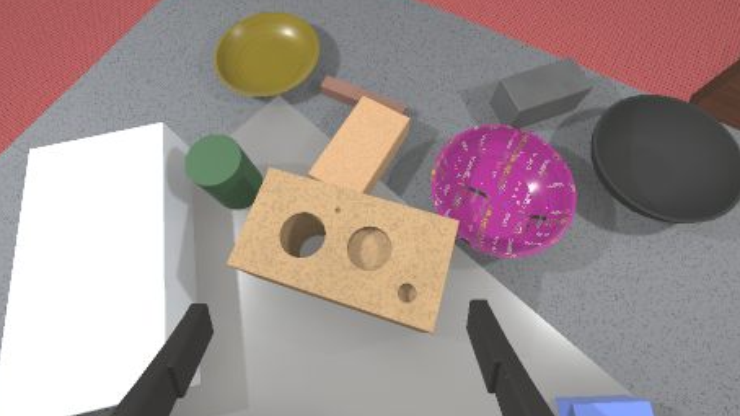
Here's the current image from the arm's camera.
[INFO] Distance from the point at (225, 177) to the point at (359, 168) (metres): 0.120
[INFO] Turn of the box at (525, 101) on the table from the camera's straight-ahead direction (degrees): 75
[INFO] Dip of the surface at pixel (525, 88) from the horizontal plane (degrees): 0
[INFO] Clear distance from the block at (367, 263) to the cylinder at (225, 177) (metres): 0.030
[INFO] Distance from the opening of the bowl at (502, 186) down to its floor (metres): 0.035
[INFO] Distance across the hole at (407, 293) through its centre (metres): 0.014
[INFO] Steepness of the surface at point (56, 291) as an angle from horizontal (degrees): 0
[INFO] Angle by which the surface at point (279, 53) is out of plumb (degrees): 90
